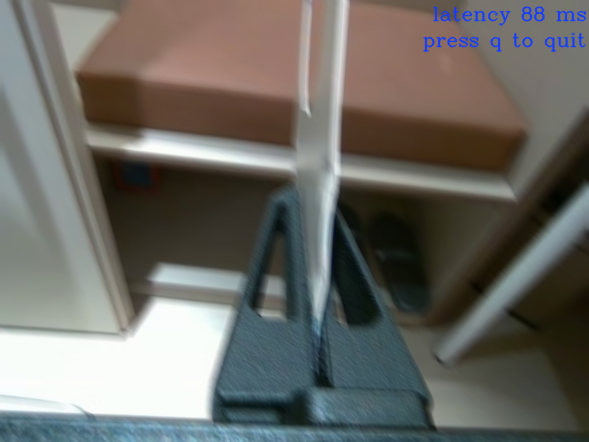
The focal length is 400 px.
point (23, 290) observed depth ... 26.6 in.
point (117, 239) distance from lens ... 35.3 in.
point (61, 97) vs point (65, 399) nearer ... Point (61, 97).
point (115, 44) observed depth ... 23.6 in.
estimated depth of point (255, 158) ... 24.2 in.
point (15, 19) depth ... 13.9 in.
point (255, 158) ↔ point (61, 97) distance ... 11.0 in.
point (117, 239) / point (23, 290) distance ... 9.8 in.
